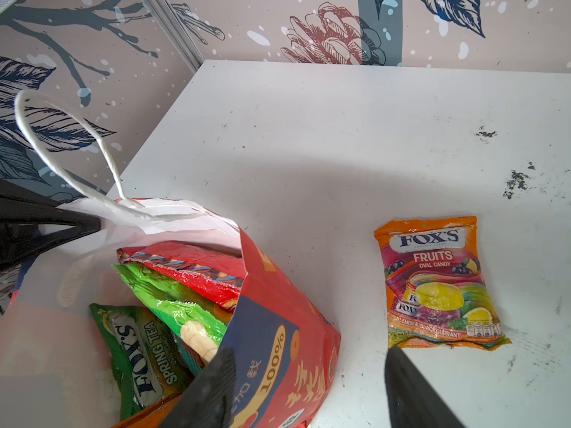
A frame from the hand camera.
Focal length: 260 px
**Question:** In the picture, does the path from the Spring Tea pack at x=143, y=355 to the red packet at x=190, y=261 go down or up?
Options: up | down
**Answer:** up

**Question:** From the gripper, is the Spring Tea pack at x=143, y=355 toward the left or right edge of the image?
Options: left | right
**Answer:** left

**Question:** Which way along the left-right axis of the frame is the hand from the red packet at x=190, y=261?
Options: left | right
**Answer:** right

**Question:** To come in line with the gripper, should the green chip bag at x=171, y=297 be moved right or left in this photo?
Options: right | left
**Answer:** right

